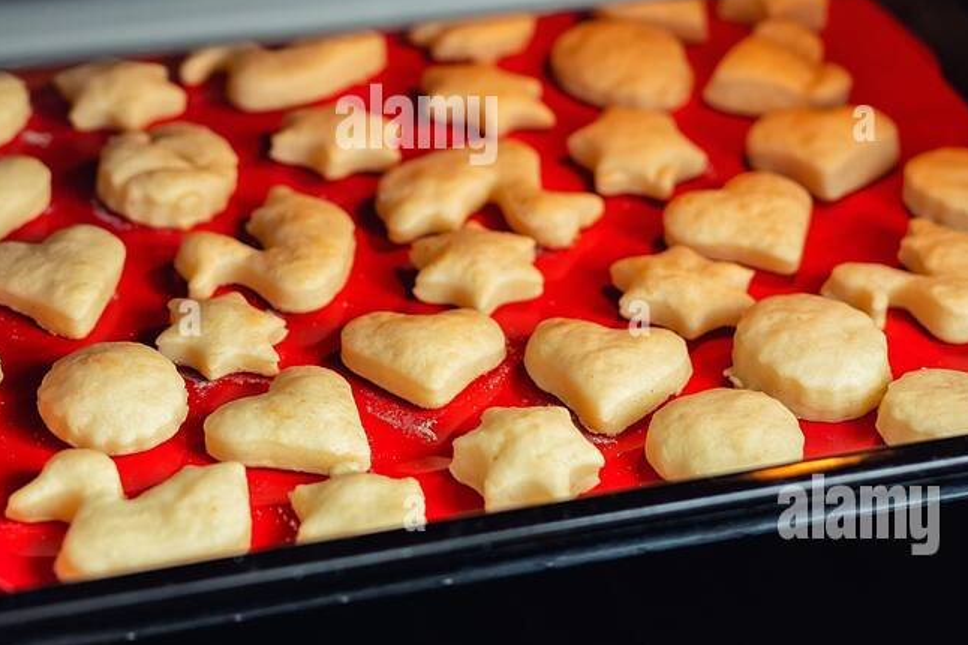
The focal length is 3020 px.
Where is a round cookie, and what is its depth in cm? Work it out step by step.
Pixel: (812, 356)
Edge pixels: (734, 333), (889, 380)
Span in the image = √((889 - 734)² + (380 - 333)²) = 162 px
Real span ≈ 4.5 cm
Depth = focal length · real span / span in the image = 3020 · 4.5 / 162 = 83.9 cm
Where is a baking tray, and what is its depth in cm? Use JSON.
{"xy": [396, 431], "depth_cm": 84.2}
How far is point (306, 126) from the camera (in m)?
0.94
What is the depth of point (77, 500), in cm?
79.5
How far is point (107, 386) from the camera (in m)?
0.82
